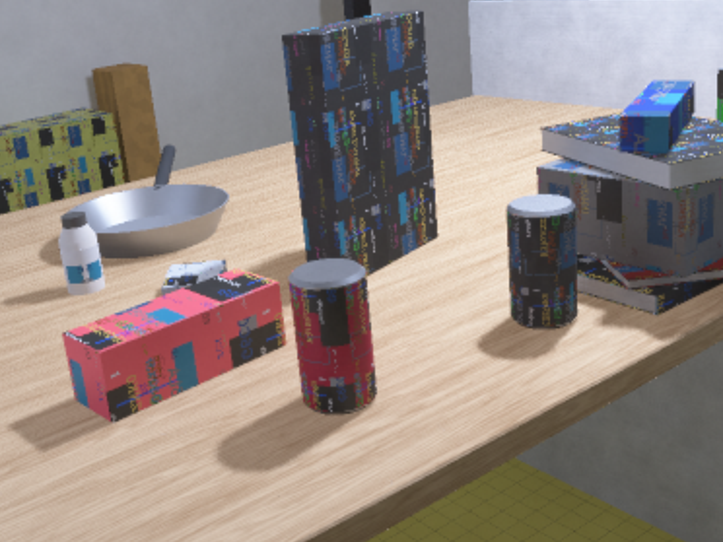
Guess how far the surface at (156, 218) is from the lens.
1430 millimetres
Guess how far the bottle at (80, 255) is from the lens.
1133 millimetres
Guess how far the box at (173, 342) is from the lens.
860 millimetres
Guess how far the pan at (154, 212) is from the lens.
1445 millimetres
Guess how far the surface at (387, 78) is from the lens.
1101 millimetres
